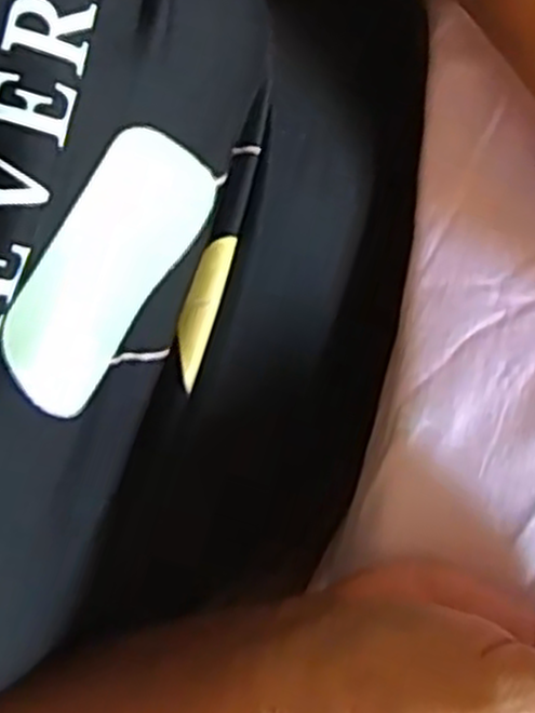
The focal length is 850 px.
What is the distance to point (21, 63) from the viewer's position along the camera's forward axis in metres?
0.198

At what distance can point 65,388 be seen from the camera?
23.8cm

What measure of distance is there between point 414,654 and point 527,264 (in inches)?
5.53

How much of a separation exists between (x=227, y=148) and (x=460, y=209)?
9.7 cm

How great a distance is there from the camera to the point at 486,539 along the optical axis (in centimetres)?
28.8

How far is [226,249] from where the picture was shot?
0.892 ft

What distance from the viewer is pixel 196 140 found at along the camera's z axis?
24.2 centimetres

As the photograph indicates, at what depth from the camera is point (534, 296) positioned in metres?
0.294

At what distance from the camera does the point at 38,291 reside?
228 mm

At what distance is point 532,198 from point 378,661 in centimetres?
16.8

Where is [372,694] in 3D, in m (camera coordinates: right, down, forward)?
(0.028, 0.087, 0.230)

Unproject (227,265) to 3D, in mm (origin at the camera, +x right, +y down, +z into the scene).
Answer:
(-12, -30, 273)

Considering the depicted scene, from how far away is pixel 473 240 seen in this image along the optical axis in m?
0.302

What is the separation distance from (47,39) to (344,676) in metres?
0.177

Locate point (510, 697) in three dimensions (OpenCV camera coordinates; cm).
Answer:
(6.0, 8.3, 21.2)

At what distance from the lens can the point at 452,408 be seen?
29.3cm
